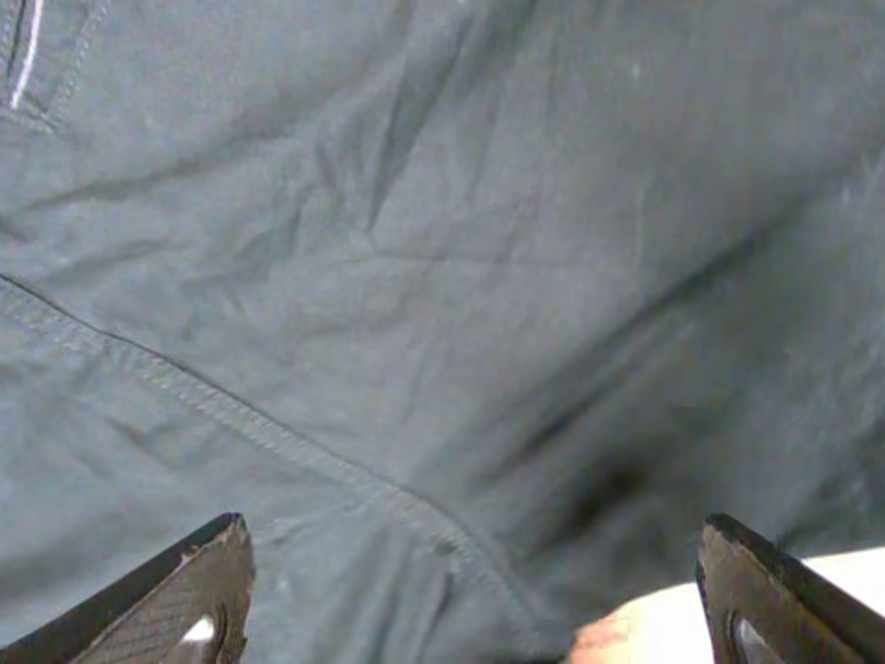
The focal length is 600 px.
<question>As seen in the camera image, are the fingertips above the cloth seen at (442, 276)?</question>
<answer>No</answer>
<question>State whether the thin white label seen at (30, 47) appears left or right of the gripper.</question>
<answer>Left</answer>
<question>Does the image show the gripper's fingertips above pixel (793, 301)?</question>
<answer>No</answer>
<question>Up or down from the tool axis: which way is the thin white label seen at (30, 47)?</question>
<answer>Up</answer>
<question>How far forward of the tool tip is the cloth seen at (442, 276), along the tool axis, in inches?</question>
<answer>About 5.8 in</answer>
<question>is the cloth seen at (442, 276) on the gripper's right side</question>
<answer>No</answer>
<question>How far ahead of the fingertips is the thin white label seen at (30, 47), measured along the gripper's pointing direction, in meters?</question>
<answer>About 0.157 m</answer>
